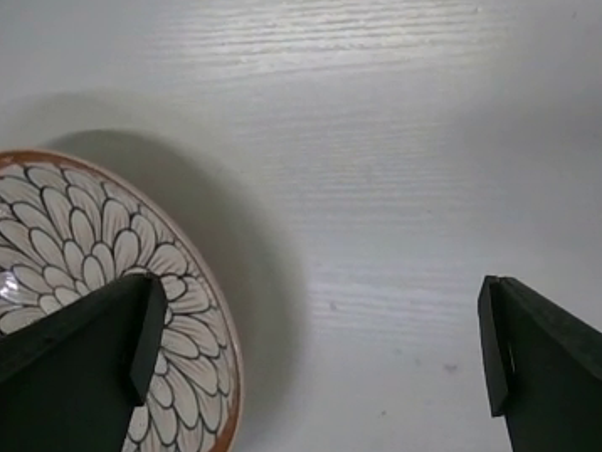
Distance of the point at (264, 180) relative to the point at (17, 373)? Give it in centimetres. Just the number.
23.0
Camera-to-point at (96, 200) range? Give it in centimetres. Just the number.
35.2
please estimate depth for the point at (251, 88)
Give it in centimetres. Just the number.
30.5
Seen from the camera, which is farther off, the point at (436, 194) or the point at (88, 271)?
point at (88, 271)
From the camera, how far is the point at (379, 232)? Give it in centimetres. Just the number.
30.4
How far does the camera sit from the point at (264, 180)? Give it in centimetres. Just the number.
31.9
